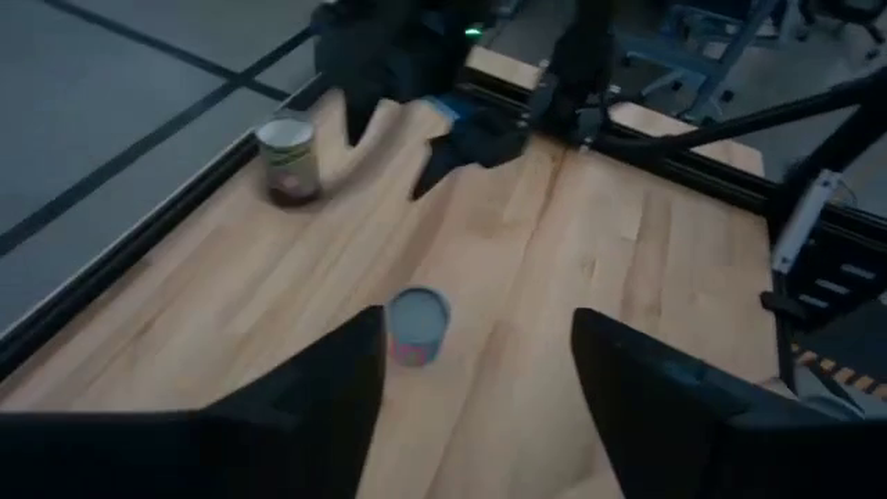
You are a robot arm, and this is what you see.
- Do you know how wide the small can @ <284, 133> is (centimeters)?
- Close to 6.0 centimeters.
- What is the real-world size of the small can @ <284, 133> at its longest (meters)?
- Maybe 0.114 meters.
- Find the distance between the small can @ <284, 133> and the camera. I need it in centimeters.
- Approximately 51.3 centimeters.
